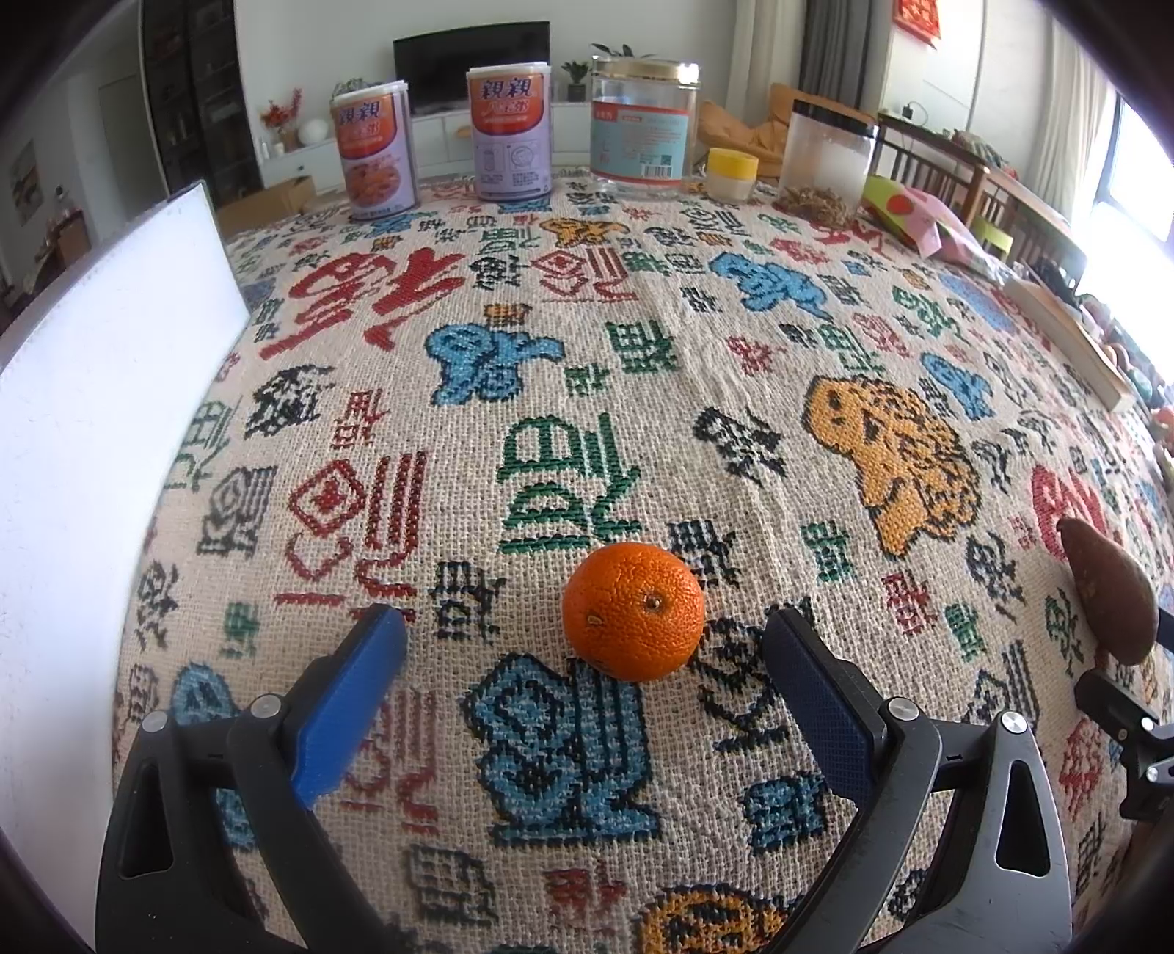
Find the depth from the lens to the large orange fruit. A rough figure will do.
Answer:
4 inches
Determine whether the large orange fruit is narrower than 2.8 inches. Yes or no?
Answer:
yes
